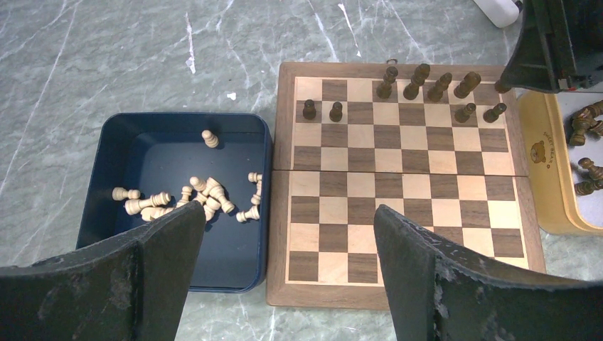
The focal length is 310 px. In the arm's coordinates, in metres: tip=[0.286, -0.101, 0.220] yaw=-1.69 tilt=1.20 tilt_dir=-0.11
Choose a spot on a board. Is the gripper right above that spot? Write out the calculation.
Board: pixel (398, 185)
Where the gripper would land: (297, 243)
Offset right in the image ≈ 0.111 m
Offset up in the image ≈ 0.064 m
Image right, in the arm's axes = (cos(yaw), sin(yaw)) = (cos(-1.69), sin(-1.69)) = (-0.119, -0.993)
Image up, in the arm's axes = (-sin(yaw), cos(yaw)) = (0.993, -0.119)
Move = offset right · image right + offset up · image up = 0.111 · (-0.119, -0.993) + 0.064 · (0.993, -0.119) = (0.050, -0.118) m
Goal = tip + move = (0.286, -0.101) + (0.050, -0.118) = (0.336, -0.219) m
Length of the move = √(0.050² + (-0.118)²) = 0.128 m
Lined up (within 0.02 m)? 0.128 ≥ 0.02, so no
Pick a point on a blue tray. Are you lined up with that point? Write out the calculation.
Blue tray: pixel (107, 185)
Where the gripper would land: (297, 243)
Offset right in the image ≈ -0.215 m
Offset up in the image ≈ 0.061 m
Image right, in the arm's axes = (cos(yaw), sin(yaw)) = (cos(-1.69), sin(-1.69)) = (-0.119, -0.993)
Image up, in the arm's axes = (-sin(yaw), cos(yaw)) = (0.993, -0.119)
Move = offset right · image right + offset up · image up = -0.215 · (-0.119, -0.993) + 0.061 · (0.993, -0.119) = (0.086, 0.206) m
Goal = tip + move = (0.286, -0.101) + (0.086, 0.206) = (0.372, 0.105) m
Length of the move = √(0.086² + 0.206²) = 0.223 m
Lined up (within 0.02 m)? 0.223 ≥ 0.02, so no
